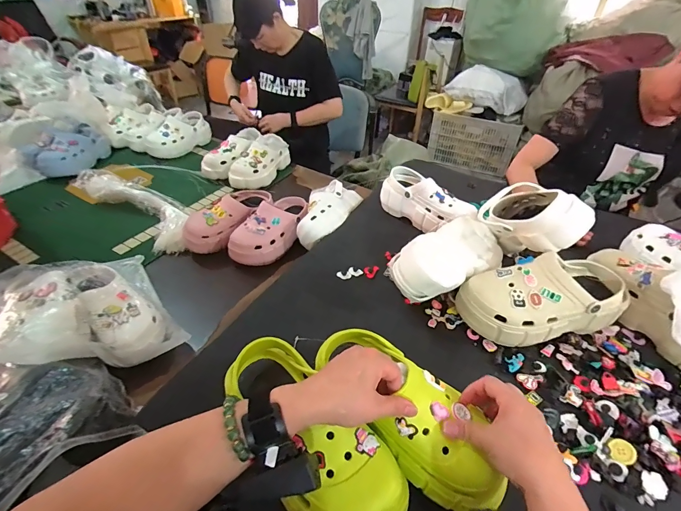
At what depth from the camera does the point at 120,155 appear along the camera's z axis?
4.080 feet

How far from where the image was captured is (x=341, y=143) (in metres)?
1.722

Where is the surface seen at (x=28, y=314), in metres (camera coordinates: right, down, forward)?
(-0.481, 0.091, 0.534)

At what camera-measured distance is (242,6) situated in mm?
1182

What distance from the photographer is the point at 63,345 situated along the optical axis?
0.541 metres

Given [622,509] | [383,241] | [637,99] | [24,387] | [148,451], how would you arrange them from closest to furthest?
[148,451], [622,509], [24,387], [383,241], [637,99]

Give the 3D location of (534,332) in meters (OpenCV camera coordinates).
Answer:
(0.301, 0.119, 0.539)

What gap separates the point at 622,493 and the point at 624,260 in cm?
38.2

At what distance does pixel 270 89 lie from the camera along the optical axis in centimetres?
153.5

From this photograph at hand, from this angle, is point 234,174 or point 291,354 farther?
point 234,174

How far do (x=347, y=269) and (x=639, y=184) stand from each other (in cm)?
90.7

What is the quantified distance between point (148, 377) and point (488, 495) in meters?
0.560

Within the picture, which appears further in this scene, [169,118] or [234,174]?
[169,118]

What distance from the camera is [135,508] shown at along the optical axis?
0.285 metres

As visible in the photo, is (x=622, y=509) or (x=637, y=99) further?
(x=637, y=99)

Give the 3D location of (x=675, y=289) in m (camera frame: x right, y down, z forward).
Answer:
(0.495, 0.051, 0.513)

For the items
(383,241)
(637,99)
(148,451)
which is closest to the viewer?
(148,451)

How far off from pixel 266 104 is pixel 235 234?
102.4 cm

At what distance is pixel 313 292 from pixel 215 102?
2.066 m

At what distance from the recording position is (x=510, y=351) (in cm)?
56.7

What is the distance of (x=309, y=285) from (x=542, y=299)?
0.395 m

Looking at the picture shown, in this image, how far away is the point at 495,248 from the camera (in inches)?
26.36

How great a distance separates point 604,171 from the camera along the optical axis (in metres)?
0.988
